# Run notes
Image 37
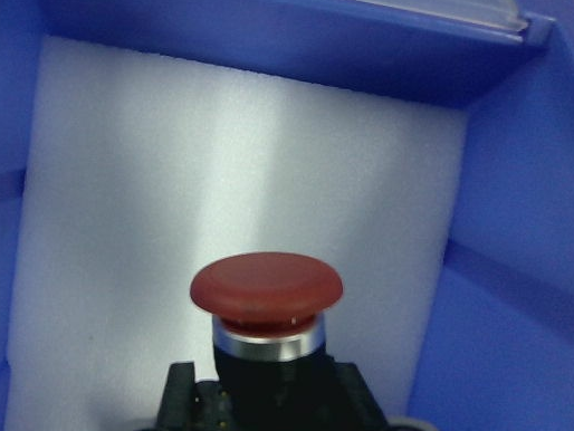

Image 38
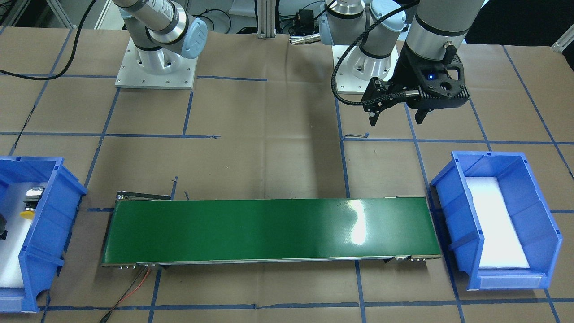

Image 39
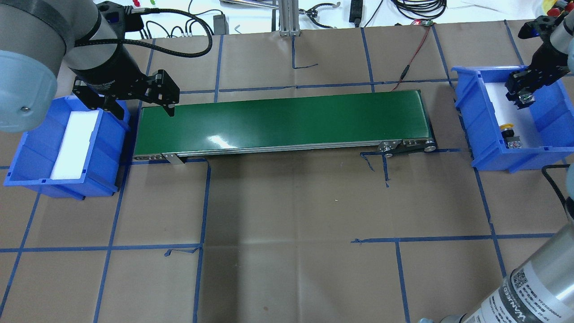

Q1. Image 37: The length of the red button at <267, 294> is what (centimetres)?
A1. Tip to tip, the red button at <267, 294> measures about 4.0 centimetres.

